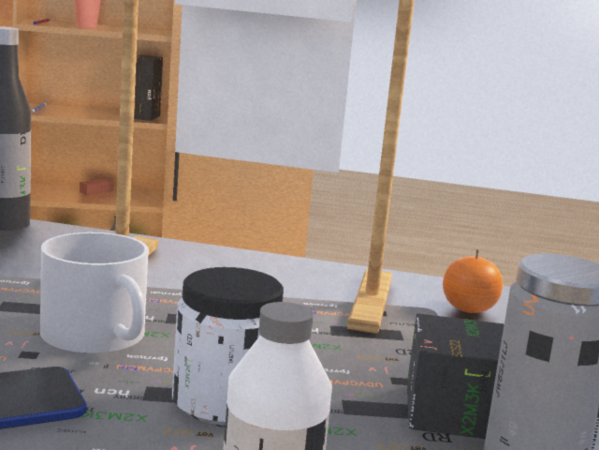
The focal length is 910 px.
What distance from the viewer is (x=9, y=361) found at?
741 millimetres

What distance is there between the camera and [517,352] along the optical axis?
1.984ft

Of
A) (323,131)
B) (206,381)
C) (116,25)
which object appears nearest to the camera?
(206,381)

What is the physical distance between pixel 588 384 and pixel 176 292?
0.455 meters

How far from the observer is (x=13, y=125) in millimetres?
1042

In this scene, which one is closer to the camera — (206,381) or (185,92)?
(206,381)

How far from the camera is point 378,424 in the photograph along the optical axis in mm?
695

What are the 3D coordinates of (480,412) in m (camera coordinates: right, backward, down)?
(0.135, -0.682, 0.139)

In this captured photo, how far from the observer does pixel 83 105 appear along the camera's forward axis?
252.6 centimetres

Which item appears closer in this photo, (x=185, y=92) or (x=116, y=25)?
(x=185, y=92)

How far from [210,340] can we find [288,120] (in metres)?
0.336

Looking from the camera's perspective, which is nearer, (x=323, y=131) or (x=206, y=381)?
(x=206, y=381)

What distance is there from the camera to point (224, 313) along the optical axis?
0.645 m

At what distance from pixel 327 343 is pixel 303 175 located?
1640 millimetres

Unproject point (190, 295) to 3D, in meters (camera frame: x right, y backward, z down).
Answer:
(-0.078, -0.657, 0.051)

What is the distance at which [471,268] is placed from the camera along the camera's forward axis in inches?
36.41

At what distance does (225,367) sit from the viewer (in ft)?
2.142

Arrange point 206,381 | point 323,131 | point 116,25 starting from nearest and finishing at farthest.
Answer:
point 206,381 < point 323,131 < point 116,25

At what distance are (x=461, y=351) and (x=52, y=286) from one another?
340mm

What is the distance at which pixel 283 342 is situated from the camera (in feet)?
1.649

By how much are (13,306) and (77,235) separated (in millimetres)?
98

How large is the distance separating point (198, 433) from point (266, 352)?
178 mm

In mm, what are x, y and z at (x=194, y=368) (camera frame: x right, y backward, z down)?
(-76, -660, 104)
